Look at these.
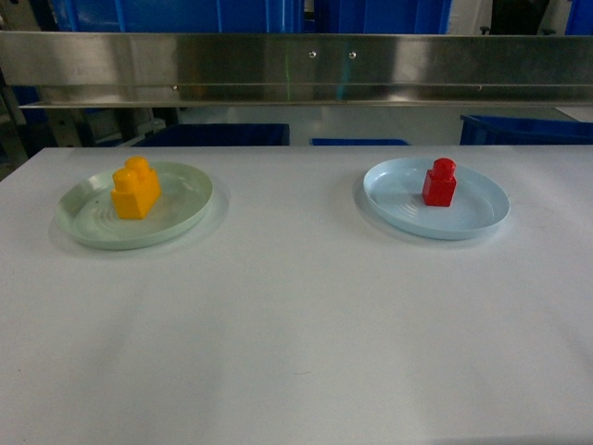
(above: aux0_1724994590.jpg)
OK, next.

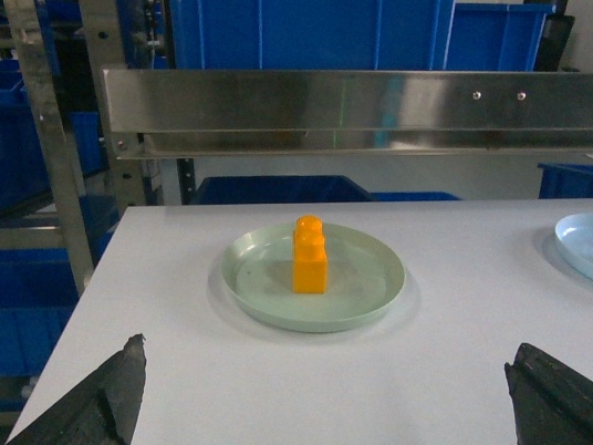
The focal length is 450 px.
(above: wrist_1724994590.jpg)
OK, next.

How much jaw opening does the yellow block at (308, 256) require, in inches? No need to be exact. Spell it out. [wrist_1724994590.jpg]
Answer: One inch.
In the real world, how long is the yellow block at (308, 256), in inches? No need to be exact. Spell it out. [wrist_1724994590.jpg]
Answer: Three inches.
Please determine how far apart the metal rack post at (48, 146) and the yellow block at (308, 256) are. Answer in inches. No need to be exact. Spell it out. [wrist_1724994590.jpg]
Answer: Eighteen inches.
